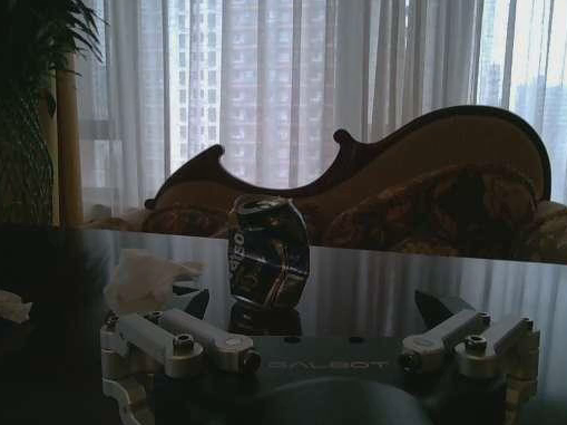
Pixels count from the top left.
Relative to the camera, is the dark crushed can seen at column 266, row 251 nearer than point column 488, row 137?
yep
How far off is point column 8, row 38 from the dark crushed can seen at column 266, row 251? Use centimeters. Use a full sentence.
The distance from the dark crushed can seen at column 266, row 251 to point column 8, row 38 is 196.9 cm.
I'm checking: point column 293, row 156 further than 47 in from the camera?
yep
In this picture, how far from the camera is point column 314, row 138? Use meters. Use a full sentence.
The camera sees point column 314, row 138 at a depth of 2.373 m.
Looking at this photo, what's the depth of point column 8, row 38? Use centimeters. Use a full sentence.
Seen from the camera, point column 8, row 38 lies at a depth of 179.9 cm.
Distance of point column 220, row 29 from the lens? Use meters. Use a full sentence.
Point column 220, row 29 has a depth from the camera of 2.380 m.
